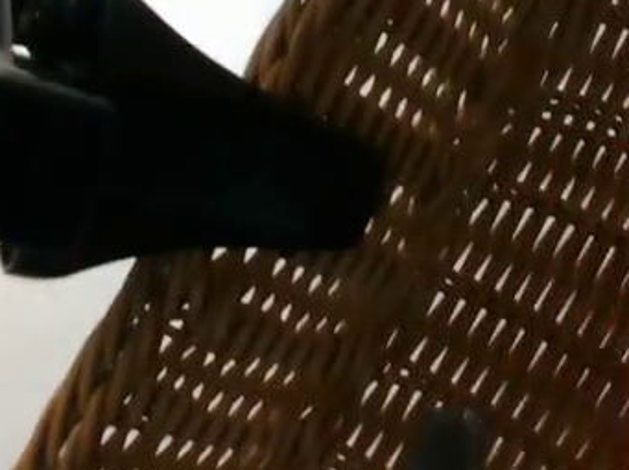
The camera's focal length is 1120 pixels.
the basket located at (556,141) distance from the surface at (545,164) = 0.7 cm
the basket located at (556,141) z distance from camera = 28.7 cm
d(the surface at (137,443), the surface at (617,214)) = 13.0 cm
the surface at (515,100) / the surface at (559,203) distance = 2.9 cm
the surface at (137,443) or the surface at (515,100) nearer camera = the surface at (137,443)
